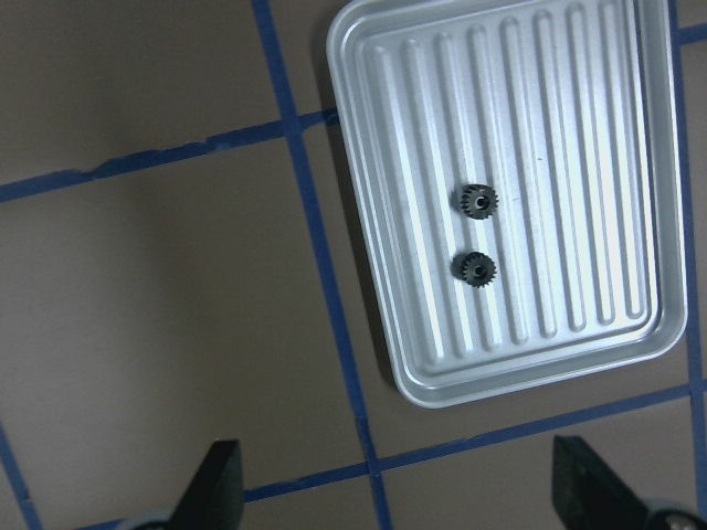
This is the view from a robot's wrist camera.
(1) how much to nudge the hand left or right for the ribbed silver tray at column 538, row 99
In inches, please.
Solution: Right 3.9in.
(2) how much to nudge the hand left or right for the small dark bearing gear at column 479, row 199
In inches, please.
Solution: Right 2.6in.
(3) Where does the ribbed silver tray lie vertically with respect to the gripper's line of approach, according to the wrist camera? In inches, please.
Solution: Up 5.6in.
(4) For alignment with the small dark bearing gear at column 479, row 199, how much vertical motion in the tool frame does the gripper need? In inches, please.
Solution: Up 3.2in.
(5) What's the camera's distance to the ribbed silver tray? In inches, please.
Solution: 12.4in.
